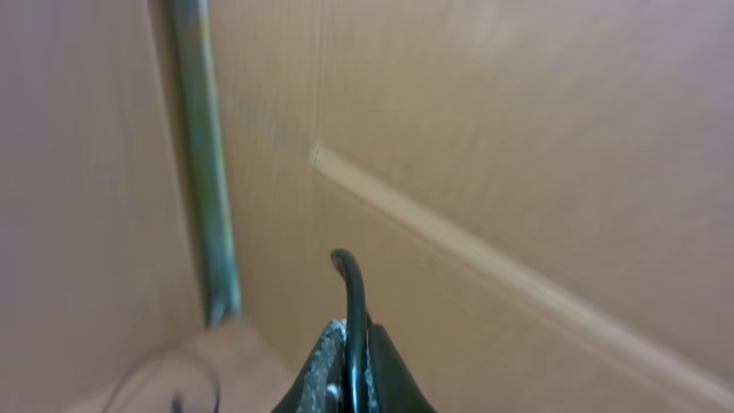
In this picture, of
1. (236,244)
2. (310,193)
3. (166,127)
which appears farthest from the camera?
(236,244)

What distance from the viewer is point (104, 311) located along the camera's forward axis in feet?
1.751

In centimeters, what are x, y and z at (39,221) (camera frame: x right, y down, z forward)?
(-37.7, 2.0, 42.9)

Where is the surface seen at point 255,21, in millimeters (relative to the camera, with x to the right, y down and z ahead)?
(-110, -186, 376)

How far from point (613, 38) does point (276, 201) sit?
38.3 centimetres

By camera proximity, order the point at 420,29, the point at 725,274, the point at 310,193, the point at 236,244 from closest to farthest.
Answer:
the point at 725,274 < the point at 420,29 < the point at 310,193 < the point at 236,244

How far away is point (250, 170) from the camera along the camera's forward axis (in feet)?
1.636

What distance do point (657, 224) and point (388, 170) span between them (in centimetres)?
17.9

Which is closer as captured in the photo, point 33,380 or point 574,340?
point 574,340

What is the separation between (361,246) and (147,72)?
1.085ft

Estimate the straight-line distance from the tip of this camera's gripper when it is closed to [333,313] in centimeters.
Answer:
38.1

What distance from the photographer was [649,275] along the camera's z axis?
187mm

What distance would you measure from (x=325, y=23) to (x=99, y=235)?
0.408m

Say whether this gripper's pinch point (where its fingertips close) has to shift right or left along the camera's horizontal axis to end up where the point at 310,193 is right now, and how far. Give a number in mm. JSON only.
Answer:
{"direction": "left", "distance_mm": 57}

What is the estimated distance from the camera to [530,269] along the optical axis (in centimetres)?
23.8

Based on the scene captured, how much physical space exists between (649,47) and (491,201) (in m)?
0.113

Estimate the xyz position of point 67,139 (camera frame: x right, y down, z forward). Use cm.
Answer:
(-33.2, -7.3, 41.2)

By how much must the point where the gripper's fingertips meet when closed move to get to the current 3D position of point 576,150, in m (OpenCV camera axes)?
(0.112, -0.063, 0.099)

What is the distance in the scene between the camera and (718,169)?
156mm

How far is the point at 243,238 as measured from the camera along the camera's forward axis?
598 mm

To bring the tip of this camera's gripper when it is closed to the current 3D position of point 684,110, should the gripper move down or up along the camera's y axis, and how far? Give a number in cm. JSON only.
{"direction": "up", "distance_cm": 7.5}

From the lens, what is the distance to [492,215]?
0.244 m

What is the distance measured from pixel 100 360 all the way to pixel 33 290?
0.562 feet

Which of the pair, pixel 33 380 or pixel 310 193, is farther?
pixel 33 380

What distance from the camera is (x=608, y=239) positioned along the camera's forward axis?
196mm

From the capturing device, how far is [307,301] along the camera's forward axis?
0.501 meters
